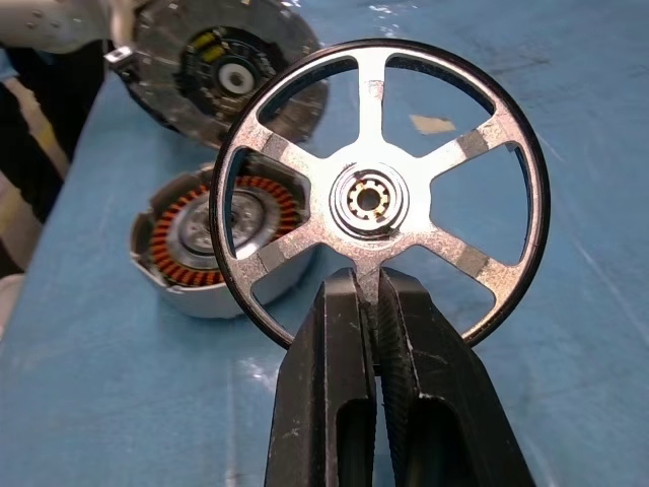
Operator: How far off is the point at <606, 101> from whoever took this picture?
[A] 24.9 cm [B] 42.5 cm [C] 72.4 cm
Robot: [A]
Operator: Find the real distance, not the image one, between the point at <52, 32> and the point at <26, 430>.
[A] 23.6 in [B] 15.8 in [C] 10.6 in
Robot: [C]
